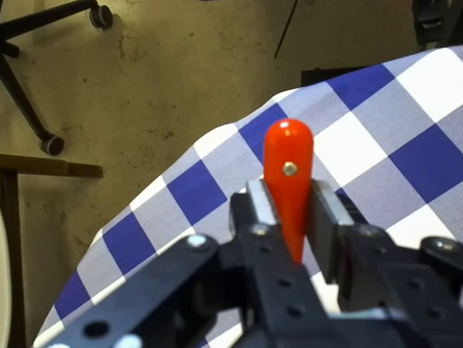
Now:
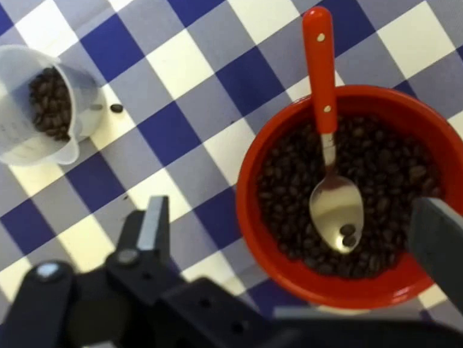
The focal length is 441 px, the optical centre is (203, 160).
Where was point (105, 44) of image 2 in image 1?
hidden
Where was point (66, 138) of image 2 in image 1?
out of view
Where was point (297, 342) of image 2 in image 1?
on the gripper
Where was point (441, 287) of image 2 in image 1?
on the gripper
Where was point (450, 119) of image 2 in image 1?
out of view
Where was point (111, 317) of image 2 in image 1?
on the gripper
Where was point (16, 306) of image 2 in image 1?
on the gripper
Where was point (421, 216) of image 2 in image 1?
on the gripper
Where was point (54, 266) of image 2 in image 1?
on the gripper
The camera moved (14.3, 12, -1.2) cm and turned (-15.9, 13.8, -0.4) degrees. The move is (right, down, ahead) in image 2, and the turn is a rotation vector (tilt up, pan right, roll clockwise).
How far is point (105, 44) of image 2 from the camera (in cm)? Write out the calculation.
In image 1: hidden, so can't triangulate
Depth by eye ≈ 37.6 cm
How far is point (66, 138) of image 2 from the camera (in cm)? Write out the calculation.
In image 1: out of view, so can't triangulate
Depth by eye ≈ 39.0 cm
